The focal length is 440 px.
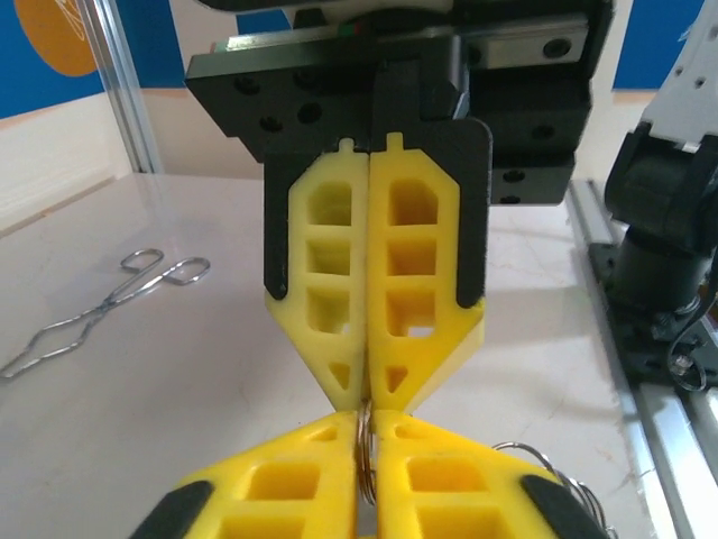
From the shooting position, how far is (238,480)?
6.6cm

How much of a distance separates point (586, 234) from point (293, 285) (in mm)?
489

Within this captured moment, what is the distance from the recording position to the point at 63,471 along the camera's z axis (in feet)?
0.907

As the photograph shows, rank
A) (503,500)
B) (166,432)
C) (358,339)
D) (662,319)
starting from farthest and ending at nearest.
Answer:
1. (662,319)
2. (166,432)
3. (358,339)
4. (503,500)

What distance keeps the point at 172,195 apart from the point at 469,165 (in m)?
0.654

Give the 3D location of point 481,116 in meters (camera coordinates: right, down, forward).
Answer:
(0.033, -0.041, 0.117)

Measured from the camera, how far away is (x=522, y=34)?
101 mm

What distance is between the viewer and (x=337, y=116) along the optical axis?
4.48 inches

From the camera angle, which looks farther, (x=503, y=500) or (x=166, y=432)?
(x=166, y=432)

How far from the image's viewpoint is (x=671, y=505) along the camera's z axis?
24.1 cm

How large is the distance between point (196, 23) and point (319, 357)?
2.460 feet

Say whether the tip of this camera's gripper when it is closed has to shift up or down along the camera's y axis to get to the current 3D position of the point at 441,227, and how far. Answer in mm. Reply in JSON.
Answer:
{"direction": "up", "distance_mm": 44}

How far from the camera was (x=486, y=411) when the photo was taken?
301 millimetres

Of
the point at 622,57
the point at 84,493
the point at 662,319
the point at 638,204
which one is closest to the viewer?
the point at 84,493

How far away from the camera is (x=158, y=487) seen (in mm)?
264

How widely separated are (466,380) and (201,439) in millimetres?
190

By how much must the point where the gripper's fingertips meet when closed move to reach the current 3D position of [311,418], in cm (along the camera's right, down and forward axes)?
(-3.5, 6.8, 21.0)

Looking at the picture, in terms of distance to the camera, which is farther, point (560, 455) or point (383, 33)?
point (560, 455)

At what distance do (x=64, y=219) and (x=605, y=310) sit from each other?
67.5 centimetres

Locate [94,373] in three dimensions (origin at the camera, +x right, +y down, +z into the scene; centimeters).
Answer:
(-21.2, 8.3, 34.9)

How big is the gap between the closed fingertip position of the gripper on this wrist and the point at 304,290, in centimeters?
3.4

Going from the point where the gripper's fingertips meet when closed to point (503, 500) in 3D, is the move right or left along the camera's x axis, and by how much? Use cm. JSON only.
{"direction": "right", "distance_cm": 1.8}

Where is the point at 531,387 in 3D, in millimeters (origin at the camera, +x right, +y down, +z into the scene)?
(123, 86, 316)

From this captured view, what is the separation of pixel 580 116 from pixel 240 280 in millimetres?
391

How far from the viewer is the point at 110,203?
65.0 cm

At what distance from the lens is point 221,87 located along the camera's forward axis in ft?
0.364

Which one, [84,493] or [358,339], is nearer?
[358,339]
